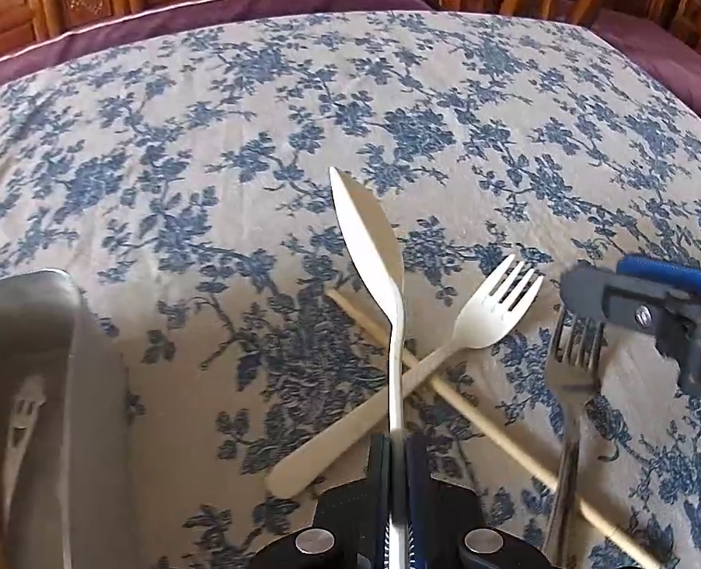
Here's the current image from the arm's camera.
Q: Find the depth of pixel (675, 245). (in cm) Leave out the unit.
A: 26.4
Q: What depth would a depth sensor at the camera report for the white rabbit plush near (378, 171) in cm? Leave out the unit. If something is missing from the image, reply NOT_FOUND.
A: NOT_FOUND
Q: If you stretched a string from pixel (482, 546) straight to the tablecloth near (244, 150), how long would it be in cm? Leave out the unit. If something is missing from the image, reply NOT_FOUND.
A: 28.8
